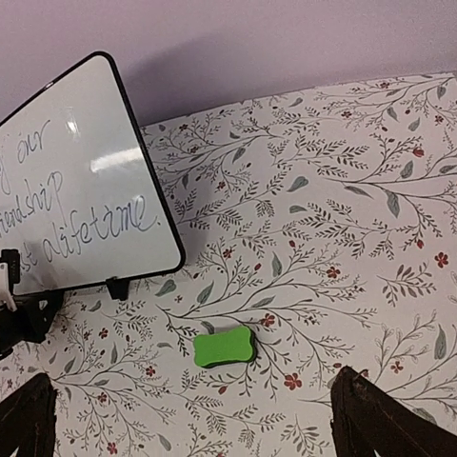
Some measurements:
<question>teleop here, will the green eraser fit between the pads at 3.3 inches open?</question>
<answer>Yes.</answer>
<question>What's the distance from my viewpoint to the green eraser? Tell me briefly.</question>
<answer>In camera coordinates, the green eraser has a depth of 13.0 inches.</answer>
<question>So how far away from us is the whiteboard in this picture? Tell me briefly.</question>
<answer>Seen from the camera, the whiteboard lies at a depth of 16.4 inches.</answer>
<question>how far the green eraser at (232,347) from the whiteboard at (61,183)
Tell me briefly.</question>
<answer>Between the green eraser at (232,347) and the whiteboard at (61,183), the distance is 11.9 inches.</answer>
